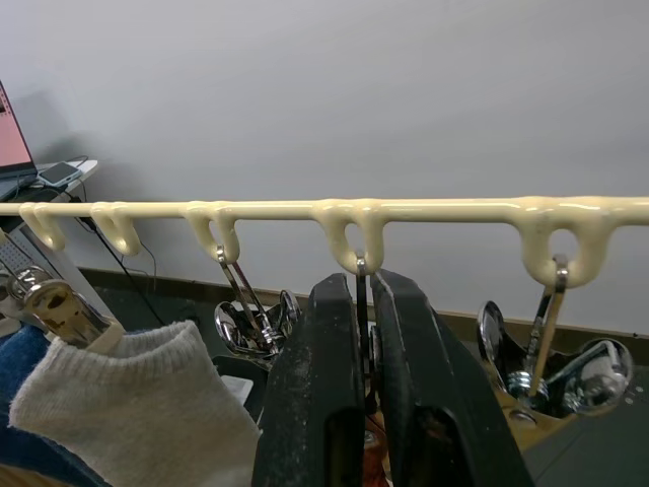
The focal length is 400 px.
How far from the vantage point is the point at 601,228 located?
90 mm

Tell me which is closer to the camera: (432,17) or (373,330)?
(373,330)

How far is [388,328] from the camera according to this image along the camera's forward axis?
7.5cm

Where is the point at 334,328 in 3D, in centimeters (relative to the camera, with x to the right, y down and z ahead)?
(0.1, 1.6, 7.1)

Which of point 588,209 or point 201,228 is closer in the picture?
point 588,209

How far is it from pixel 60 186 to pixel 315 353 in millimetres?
1079

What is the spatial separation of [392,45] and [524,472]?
2.542 feet

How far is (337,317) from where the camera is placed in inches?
2.92

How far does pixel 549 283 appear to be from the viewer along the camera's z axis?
0.10m

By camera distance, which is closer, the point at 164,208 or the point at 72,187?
the point at 164,208

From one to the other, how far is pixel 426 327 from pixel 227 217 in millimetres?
73

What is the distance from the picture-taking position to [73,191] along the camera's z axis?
96.5cm

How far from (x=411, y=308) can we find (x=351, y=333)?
1.4cm

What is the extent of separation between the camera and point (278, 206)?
118 millimetres

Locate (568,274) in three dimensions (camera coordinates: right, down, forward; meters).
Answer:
(0.061, 0.009, 0.099)

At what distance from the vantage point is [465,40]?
2.241 feet

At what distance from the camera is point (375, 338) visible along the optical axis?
79 mm

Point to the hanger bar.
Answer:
(446, 211)
